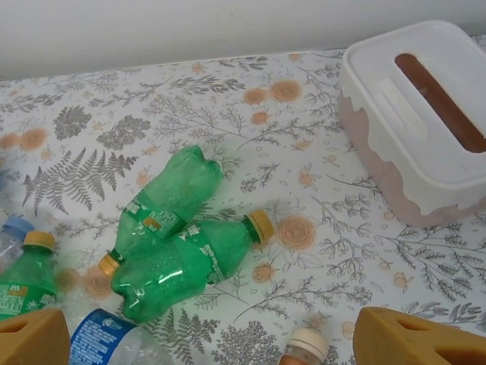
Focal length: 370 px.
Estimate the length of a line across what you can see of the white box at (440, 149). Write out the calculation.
Actual span ≈ 20.1 cm
Opposite edges: (401, 29), (463, 216)
Span in pixels = √((463 - 401)² + (216 - 29)²) = 197 px
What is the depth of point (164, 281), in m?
0.334
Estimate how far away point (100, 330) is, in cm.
31.9
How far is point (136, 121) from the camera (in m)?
0.510
